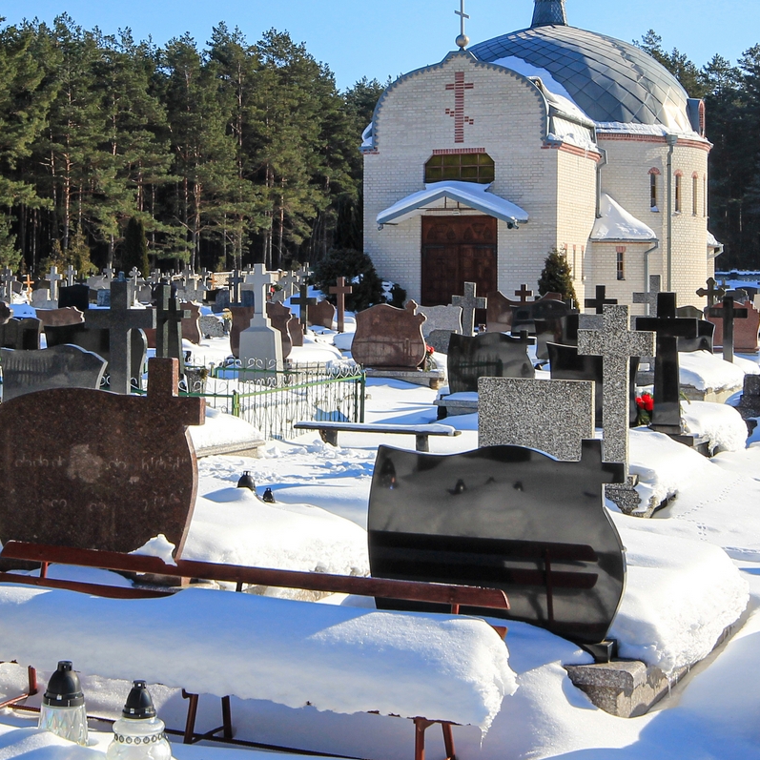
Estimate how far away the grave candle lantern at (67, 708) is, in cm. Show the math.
Endpoints: (64, 660), (64, 739)
Physical size ≈ 24.2 cm
Apparent size = 739 - 660 = 79 px
Focal length ≈ 1250 px
Distance = focal length · physical size / apparent size = 1250 · 24.2 / 79 = 382.9 cm
